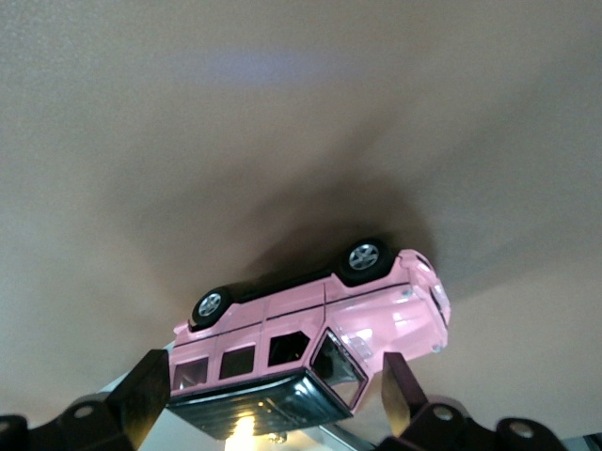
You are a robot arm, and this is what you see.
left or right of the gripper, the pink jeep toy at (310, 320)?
right
